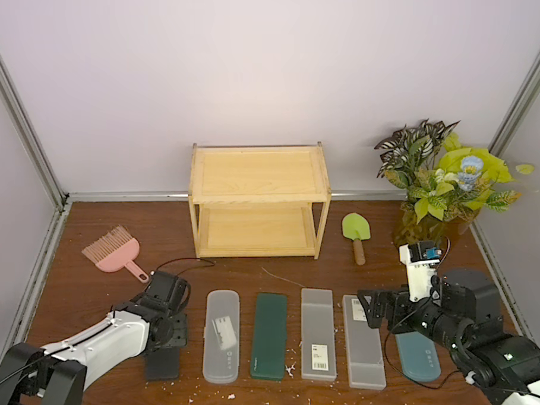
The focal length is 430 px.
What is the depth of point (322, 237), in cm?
102.7
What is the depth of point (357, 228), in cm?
115.8
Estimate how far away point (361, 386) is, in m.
0.881
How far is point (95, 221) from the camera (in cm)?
120.4
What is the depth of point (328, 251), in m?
1.090
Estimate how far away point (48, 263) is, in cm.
112.2
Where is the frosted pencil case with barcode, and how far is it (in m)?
(317, 304), 0.988 m
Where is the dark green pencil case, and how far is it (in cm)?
(268, 356), 90.4 cm
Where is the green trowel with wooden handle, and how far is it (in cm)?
(356, 227), 115.7 cm
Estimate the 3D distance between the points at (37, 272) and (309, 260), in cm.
71.6
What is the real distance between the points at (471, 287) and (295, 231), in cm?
60.5
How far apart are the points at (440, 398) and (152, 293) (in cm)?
61.3
